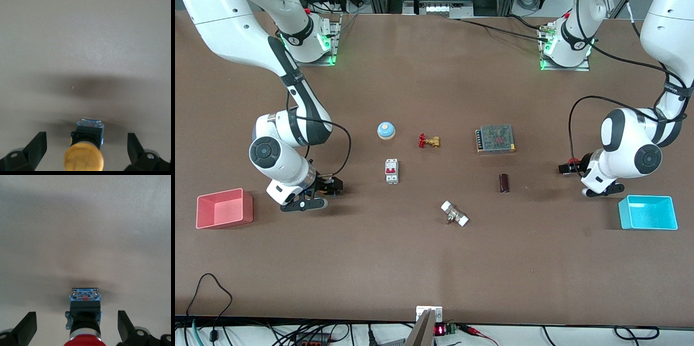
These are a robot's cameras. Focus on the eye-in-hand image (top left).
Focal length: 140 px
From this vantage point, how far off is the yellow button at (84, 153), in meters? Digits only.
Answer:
0.128
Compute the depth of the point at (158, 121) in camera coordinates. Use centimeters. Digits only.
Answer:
19.3
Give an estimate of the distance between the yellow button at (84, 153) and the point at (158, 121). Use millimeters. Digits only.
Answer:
127
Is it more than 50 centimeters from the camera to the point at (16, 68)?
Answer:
no
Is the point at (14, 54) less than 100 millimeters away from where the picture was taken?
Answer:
no
